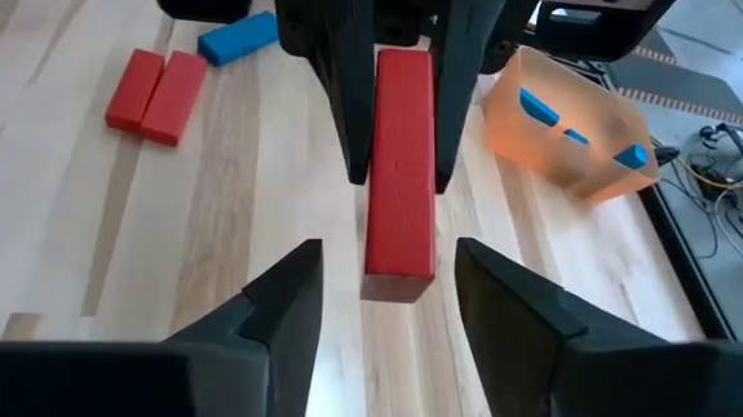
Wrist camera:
**Calculate the tool-frame translation, excluding approach, that aligns the gripper with the blue block at pixel (x=240, y=38).
A. right 11 centimetres, down 5 centimetres B. right 11 centimetres, up 5 centimetres C. left 11 centimetres, up 5 centimetres D. left 11 centimetres, down 5 centimetres**
C

**Along the gripper's pointing direction, how far is the fingertip plane from the blue block at pixel (x=240, y=38)?
A. 72 centimetres B. 156 centimetres C. 16 centimetres D. 34 centimetres**
D

**How far are you from the red block at pixel (x=398, y=274)? Measure from the fingertips.
A. 4 centimetres B. 2 centimetres**
B

